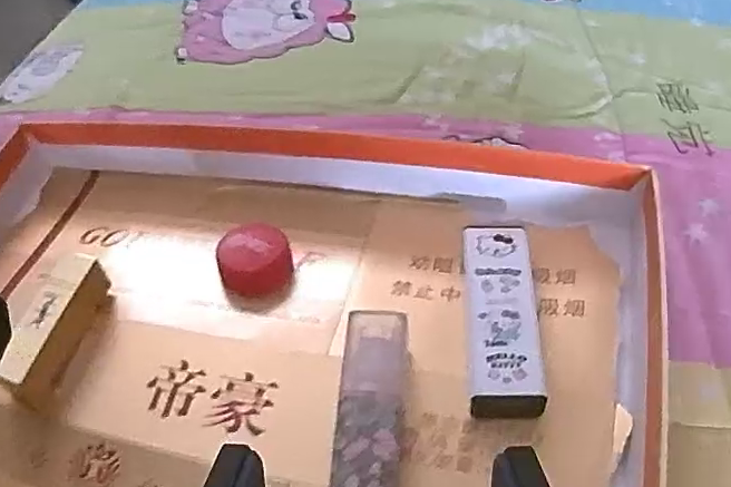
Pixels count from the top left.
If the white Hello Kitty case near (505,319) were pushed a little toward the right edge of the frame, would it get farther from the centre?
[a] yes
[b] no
a
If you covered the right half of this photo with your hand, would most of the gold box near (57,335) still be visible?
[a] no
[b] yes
b
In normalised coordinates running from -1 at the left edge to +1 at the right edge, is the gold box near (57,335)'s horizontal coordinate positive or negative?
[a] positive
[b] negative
b
